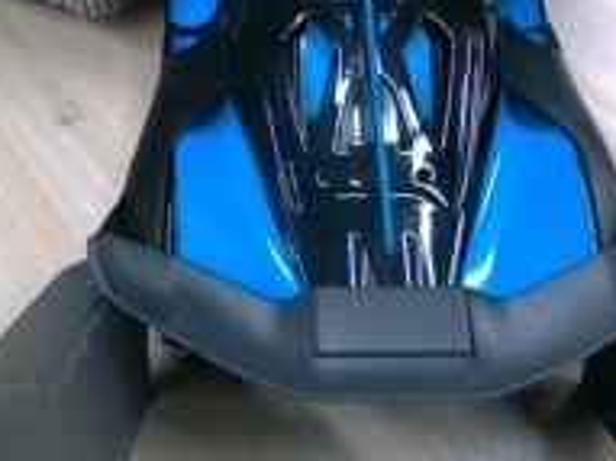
Give the 3D distance separating the surface at (20,1) and the surface at (282,417). Report lengths in cm. No need to be exact. 11 cm
is the surface at (172,14) closer than 20 cm to the camera yep
What's the distance from my viewpoint to the surface at (282,417)? Report lengths in cm. No need to be exact. 10 cm
Tell me the distance from the viewpoint to the surface at (382,43). Report lengths in cm. No need to be exact. 9 cm
Now find how far the surface at (201,262) is from the surface at (172,14). Report lengths in cm. No need to be exact. 4 cm
What is the distance between the camera and the surface at (201,262)? Report lengths in cm. No need to be exact. 7 cm
What is the depth value of the surface at (133,427)? Report lengths in cm. No need to be exact. 9 cm
